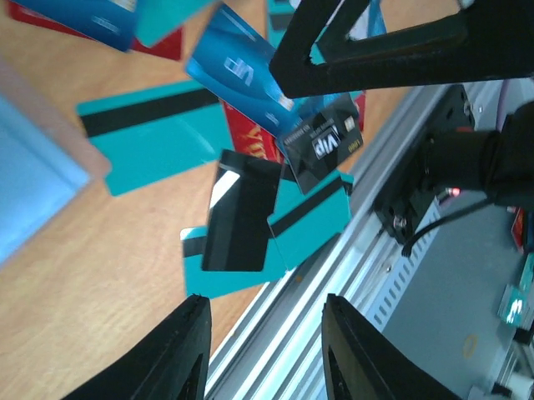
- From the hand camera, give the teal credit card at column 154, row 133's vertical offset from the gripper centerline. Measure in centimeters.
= up: 2.1
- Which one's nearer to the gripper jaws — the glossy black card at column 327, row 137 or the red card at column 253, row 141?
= red card
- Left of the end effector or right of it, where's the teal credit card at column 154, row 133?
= left
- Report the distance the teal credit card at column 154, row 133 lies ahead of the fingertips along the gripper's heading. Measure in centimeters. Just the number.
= 12.1
